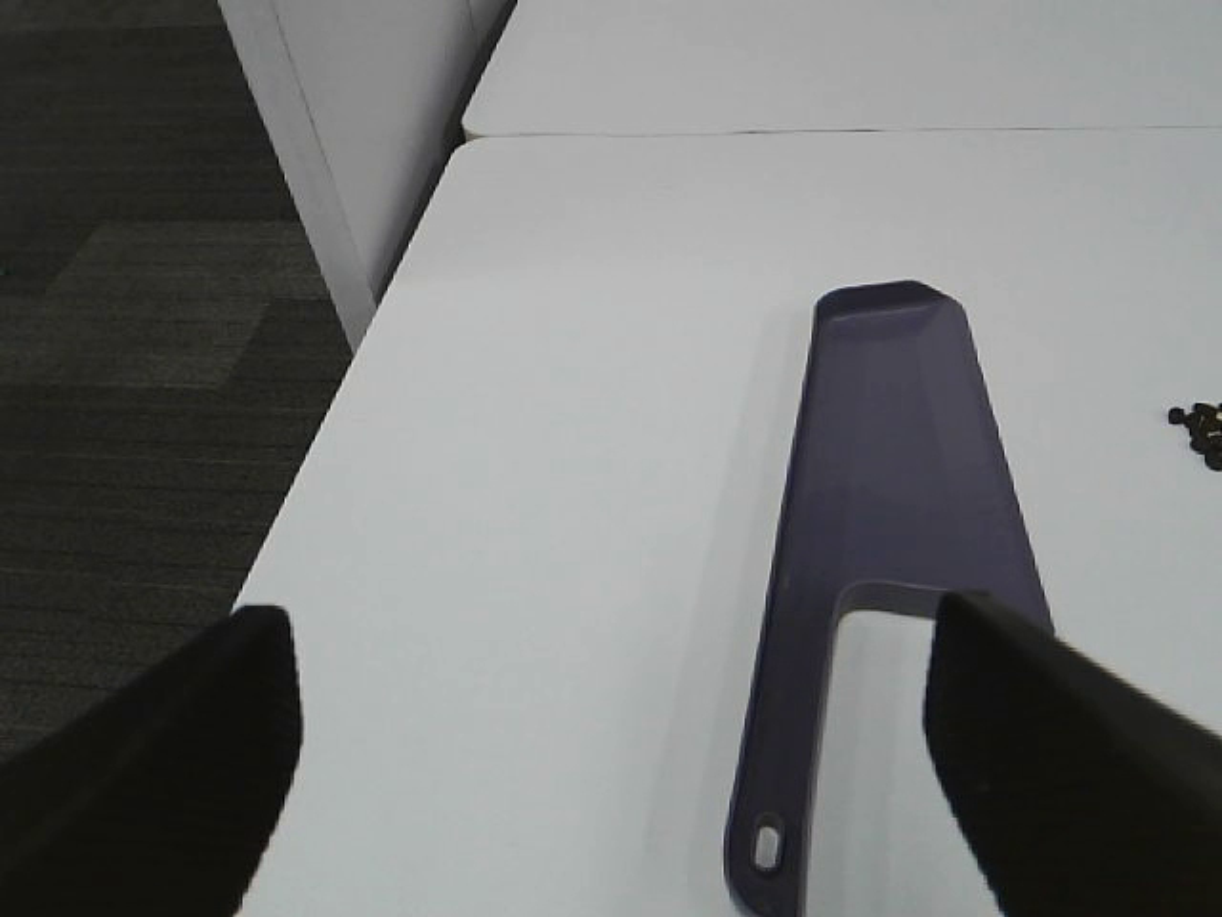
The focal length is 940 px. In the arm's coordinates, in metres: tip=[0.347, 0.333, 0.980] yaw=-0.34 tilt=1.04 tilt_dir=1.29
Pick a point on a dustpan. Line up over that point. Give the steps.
Dustpan: pixel (898, 476)
Where the gripper would land: below the picture
Offset right in the picture ≈ 0.123 m
Offset up in the picture ≈ 0.216 m
Picture right, in the arm's axes = (cos(yaw), sin(yaw)) = (cos(-0.34), sin(-0.34)) = (0.943, -0.333)
Picture up, in the arm's axes = (-sin(yaw), cos(yaw)) = (0.333, 0.943)
Move = offset right · picture right + offset up · picture up = 0.123 · (0.943, -0.333) + 0.216 · (0.333, 0.943) = (0.188, 0.163) m
New position = tip + move = (0.347, 0.333) + (0.188, 0.163) = (0.535, 0.496) m
Length of the move = √(0.188² + 0.163²) = 0.249 m
Already lined up (within 0.02 m)? 0.249 ≥ 0.02, so no
